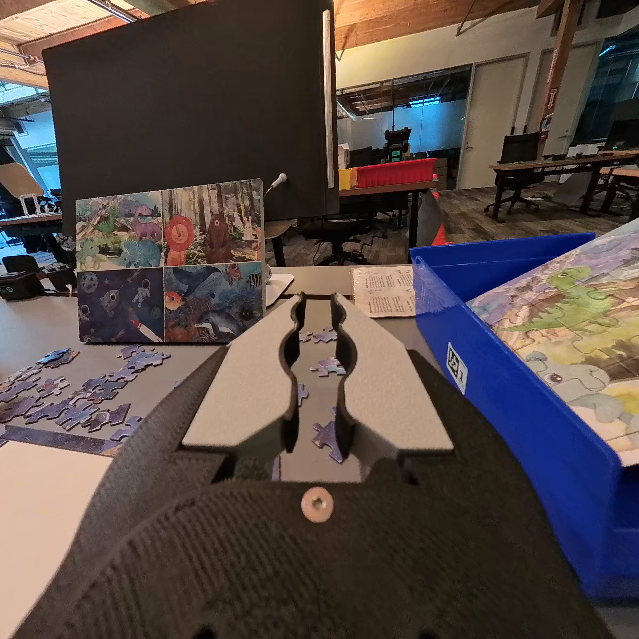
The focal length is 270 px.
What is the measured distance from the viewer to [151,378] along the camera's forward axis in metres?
0.328

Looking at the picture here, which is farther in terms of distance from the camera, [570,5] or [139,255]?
[570,5]

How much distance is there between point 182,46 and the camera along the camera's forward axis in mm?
376

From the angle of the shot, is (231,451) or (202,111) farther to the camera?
(202,111)

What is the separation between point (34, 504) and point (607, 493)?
35.0cm

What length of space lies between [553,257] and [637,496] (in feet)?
0.852

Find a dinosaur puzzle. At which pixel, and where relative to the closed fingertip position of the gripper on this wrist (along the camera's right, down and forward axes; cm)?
(570, 328), offset (22.0, 2.2, 8.2)

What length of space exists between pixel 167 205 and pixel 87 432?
0.300 m

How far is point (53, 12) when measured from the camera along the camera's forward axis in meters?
3.774

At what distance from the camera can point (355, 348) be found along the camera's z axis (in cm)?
9.5

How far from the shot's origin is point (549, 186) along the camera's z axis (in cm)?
498.4

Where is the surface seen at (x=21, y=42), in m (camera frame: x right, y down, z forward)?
(-4.843, -4.492, 4.352)

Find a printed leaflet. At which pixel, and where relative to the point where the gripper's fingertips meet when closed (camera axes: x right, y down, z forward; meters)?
(383, 294), offset (0.111, -0.029, 0.309)

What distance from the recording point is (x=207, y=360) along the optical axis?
8.9 cm

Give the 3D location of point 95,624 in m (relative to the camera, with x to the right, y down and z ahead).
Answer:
(-0.031, 0.043, 0.037)

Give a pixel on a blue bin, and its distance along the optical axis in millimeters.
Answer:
(501, 380), 162 millimeters

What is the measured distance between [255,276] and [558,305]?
1.105ft

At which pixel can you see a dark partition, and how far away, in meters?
[190,114], 0.387 meters

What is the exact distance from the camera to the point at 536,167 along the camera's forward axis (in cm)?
311.0

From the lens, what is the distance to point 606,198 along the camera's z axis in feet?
11.052
